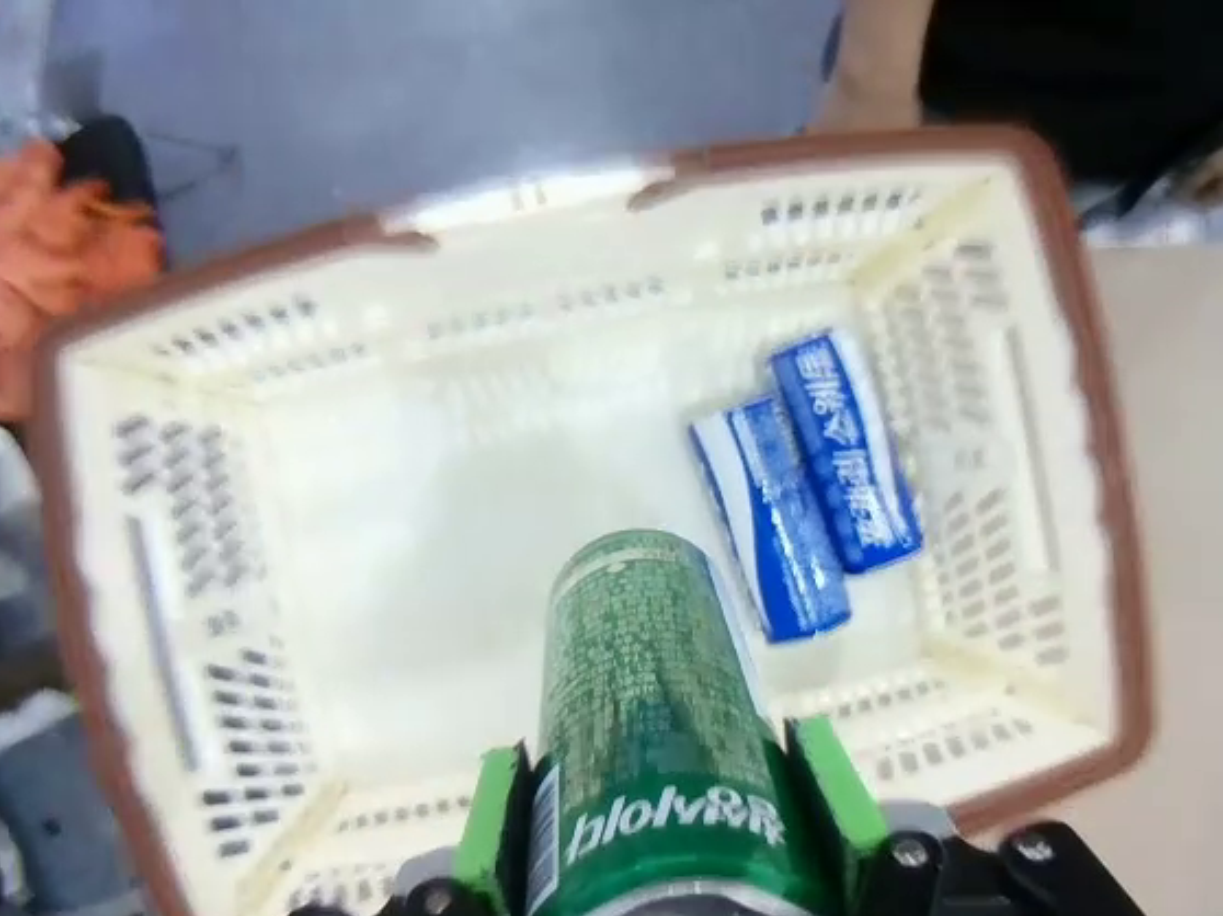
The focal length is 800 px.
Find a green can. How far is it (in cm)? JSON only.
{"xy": [680, 903], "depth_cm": 10.2}
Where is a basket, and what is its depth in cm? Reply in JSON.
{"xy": [329, 454], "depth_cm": 42.9}
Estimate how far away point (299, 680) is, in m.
0.42
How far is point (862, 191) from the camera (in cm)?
28.3
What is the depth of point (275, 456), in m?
0.43
